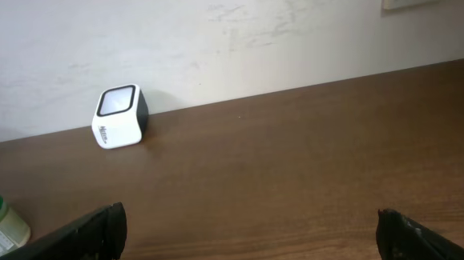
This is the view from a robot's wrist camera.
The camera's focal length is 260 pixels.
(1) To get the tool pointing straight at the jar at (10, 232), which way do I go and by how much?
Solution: Left 0.282 m and down 0.173 m
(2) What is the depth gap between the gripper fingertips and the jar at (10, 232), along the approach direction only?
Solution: 0.155 m
